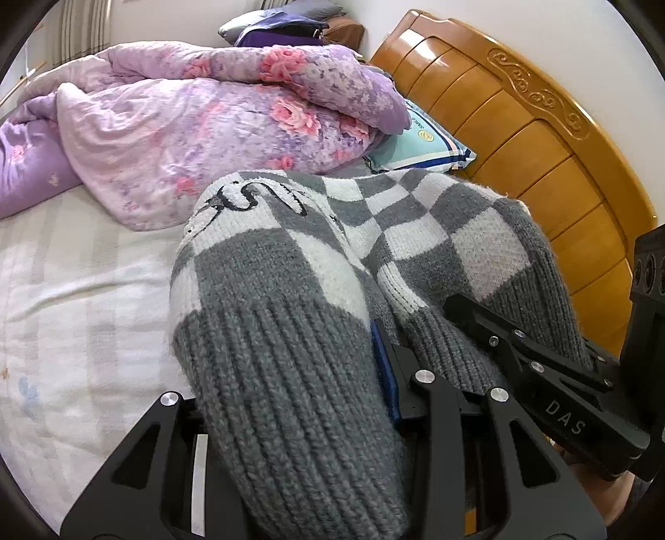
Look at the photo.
From the camera's point of view, which is nearer: the crumpled purple floral quilt at <216, 125> or point <513, 187>? Answer in a sentence. Answer: In the comparison between the crumpled purple floral quilt at <216, 125> and point <513, 187>, the closer to the camera is the crumpled purple floral quilt at <216, 125>.
I need to know: is point <251, 147> nearer the camera than point <134, 342> is? Return a boolean. Answer: false
Find the distance between point <403, 165> and the camera. Answer in a sentence. Answer: The estimated depth of point <403, 165> from the camera is 69.6 cm.
Given 90 cm, is point <124, 189> nearer the camera than that? Return a boolean. Answer: true
Does the gap between the lens and point <159, 276> exceed 90 cm? Return a boolean. Answer: false
